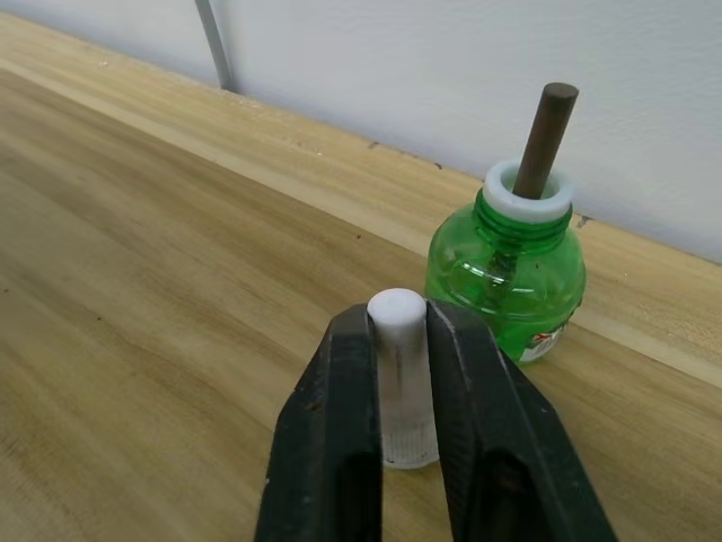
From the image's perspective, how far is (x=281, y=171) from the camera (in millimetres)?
201

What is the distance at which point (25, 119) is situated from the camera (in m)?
0.237

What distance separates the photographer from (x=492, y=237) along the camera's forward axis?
4.06 inches

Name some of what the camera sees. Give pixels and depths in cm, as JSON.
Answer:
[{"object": "cap", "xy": [399, 373], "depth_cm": 9.9}]

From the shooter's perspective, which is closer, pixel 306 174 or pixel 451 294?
pixel 451 294

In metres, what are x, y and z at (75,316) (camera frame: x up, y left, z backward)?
(-0.016, 0.098, -0.147)

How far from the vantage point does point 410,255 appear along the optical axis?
165 mm

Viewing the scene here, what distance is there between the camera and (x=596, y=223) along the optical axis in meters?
0.173

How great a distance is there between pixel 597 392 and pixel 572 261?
4.8cm

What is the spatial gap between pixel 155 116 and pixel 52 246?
0.100 m

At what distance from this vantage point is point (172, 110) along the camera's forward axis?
0.789ft

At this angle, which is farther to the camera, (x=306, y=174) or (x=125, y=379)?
(x=306, y=174)

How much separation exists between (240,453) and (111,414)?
41mm

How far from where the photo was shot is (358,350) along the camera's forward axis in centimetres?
7.3

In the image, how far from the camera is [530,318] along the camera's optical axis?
0.357ft

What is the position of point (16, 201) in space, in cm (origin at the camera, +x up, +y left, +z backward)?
(3.0, 15.2, -18.9)

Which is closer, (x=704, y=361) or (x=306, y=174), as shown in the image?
(x=704, y=361)

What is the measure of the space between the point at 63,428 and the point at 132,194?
106 millimetres
